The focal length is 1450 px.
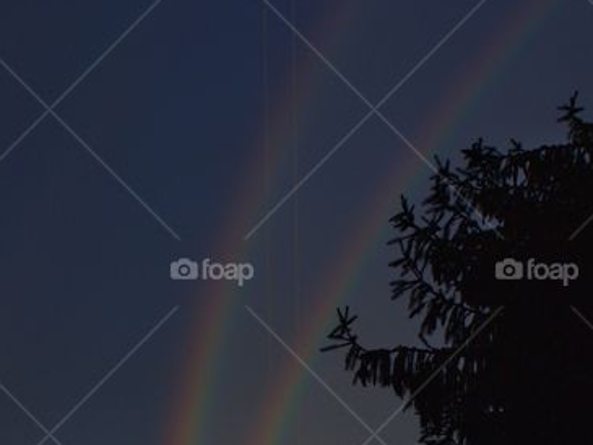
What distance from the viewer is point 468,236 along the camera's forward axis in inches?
553

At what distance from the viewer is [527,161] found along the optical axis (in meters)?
14.3

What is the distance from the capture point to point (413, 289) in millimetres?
14106

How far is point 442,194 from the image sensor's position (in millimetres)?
14181

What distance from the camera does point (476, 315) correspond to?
45.6 feet
